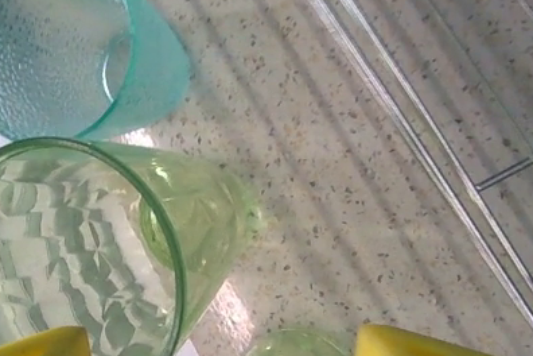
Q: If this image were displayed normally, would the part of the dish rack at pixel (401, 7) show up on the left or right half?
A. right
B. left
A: A.
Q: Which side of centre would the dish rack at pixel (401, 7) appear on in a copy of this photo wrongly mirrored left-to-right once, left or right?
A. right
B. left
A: B.
